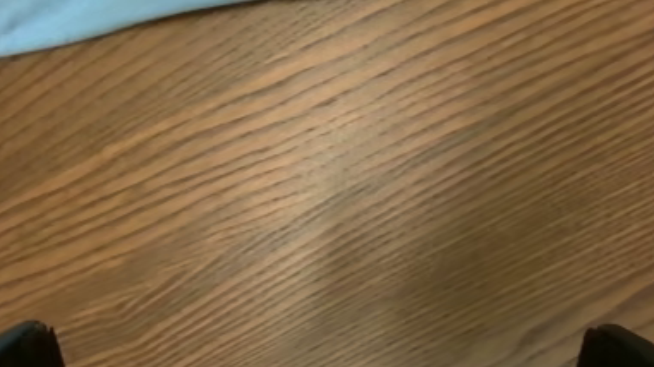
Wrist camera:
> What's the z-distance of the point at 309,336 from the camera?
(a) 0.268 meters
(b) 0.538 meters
a
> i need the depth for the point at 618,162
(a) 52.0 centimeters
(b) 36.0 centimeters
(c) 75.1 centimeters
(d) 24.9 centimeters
d
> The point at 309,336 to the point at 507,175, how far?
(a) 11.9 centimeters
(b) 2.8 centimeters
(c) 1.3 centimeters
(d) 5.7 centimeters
a
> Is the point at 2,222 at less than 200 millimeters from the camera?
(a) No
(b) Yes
a
